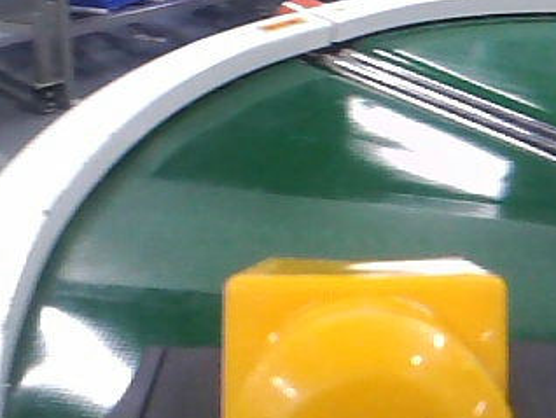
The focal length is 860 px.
Q: Tell me the distance between the camera and pixel column 107, row 170. No need to be exact.
A: About 0.85 metres
Q: Tell me the distance between the camera and pixel column 521, row 275. No need to be exact.
A: About 0.74 metres
Q: Tell me the distance between the camera and pixel column 165, row 394. No need to be exact.
A: About 0.11 metres
Q: Tell me the distance between the camera and pixel column 532, row 121. No need to be exact.
A: About 1.03 metres
